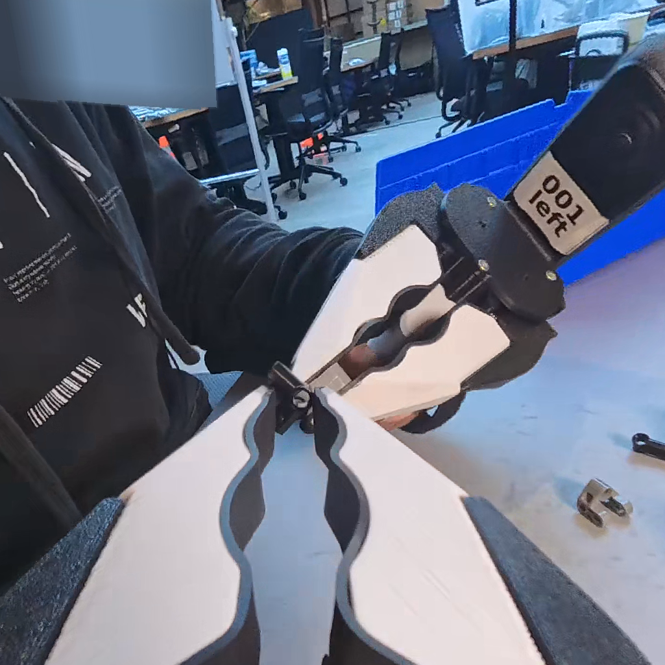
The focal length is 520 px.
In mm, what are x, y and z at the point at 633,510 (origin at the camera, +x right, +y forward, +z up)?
(136, 233, -84)

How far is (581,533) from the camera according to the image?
0.739 feet

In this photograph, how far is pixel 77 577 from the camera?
70mm

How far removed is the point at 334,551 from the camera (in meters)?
0.240

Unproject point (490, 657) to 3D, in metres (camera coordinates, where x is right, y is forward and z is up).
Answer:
(0.020, 0.061, -0.042)

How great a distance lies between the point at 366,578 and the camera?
0.073 m

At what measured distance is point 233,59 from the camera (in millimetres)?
2902

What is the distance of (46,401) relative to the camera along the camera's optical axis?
23.4cm

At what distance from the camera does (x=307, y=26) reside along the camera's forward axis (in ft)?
17.440

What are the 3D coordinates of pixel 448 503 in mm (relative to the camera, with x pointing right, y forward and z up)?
(21, 90, -32)

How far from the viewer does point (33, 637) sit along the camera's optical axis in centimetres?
6.0

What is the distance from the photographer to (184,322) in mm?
438
